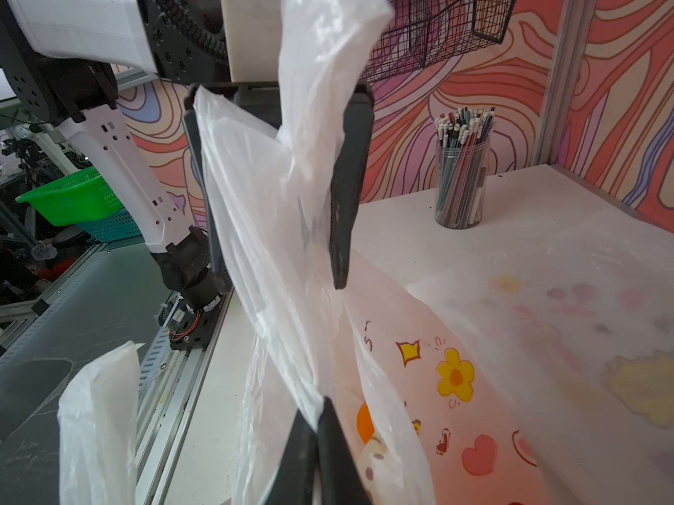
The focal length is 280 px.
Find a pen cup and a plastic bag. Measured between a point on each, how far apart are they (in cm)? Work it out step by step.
Pen cup: at (460, 162), depth ≈ 47.8 cm
Plastic bag: at (589, 321), depth ≈ 35.1 cm
Gap in the image plane ≈ 24.2 cm
Depth gap = 47.8 − 35.1 = 12.7 cm
Straight-line distance = √(gap in the image plane² + depth gap²) = √(24.2² + 12.7²) = 27.3 cm
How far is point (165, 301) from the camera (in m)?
0.593
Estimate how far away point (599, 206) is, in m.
0.496
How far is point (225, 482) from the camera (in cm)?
31.7
